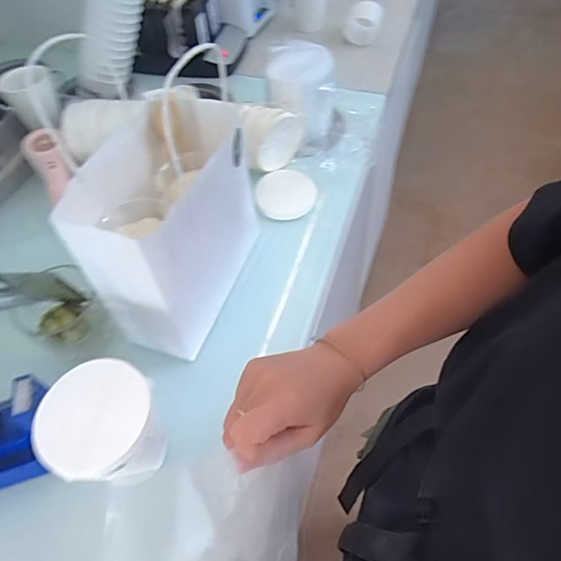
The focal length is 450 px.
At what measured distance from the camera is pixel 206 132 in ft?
1.56

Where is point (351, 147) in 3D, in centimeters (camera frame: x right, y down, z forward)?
(9.7, -18.3, 60.6)

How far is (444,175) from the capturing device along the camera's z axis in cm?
155.8

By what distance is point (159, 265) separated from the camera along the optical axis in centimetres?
37.5

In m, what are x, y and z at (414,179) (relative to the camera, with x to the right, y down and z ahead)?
(0.450, -0.342, 1.487)

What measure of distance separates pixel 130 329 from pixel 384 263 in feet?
3.63

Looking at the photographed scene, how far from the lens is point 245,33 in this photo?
83.8 cm

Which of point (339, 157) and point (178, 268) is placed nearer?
point (178, 268)

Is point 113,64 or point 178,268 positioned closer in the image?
point 178,268

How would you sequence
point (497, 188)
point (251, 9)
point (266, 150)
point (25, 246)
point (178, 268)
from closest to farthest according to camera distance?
point (178, 268), point (266, 150), point (25, 246), point (251, 9), point (497, 188)

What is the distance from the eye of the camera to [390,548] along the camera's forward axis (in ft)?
1.17

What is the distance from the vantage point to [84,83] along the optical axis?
74.9cm

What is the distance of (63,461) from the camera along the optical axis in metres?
0.36

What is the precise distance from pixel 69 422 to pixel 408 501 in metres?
0.28

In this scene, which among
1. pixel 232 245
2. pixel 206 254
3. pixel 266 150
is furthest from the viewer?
pixel 266 150

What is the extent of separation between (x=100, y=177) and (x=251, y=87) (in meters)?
0.45

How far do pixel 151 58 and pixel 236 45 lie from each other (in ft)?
0.58

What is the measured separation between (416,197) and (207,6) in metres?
0.96

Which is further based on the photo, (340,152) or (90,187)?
(340,152)

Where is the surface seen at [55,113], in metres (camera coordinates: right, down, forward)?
(-0.354, -0.266, 0.701)

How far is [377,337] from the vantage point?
1.141ft

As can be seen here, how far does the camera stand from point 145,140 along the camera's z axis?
0.45m

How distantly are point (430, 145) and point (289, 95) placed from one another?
1.13m
